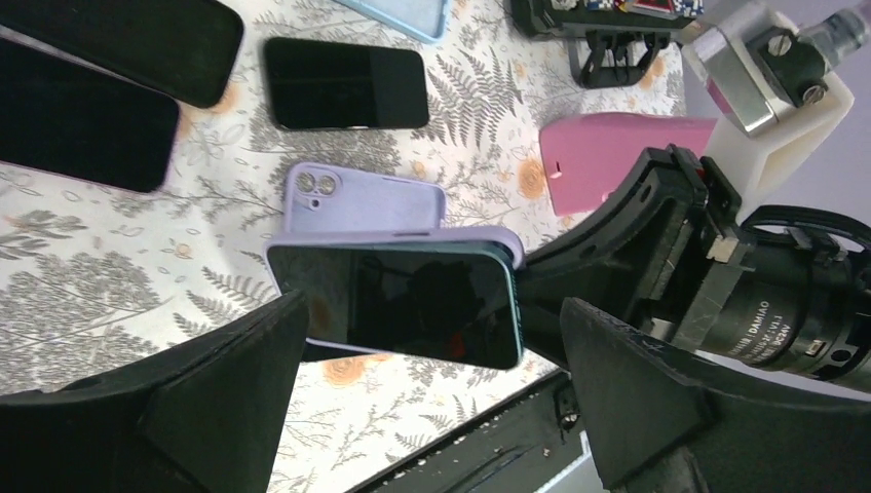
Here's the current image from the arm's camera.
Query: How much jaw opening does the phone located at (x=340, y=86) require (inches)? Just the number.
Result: 2.7
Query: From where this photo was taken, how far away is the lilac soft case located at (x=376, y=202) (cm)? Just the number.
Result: 39.6
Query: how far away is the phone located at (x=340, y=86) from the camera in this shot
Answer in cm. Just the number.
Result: 36.8
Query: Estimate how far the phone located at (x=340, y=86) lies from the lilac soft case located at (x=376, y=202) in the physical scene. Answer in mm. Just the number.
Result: 102
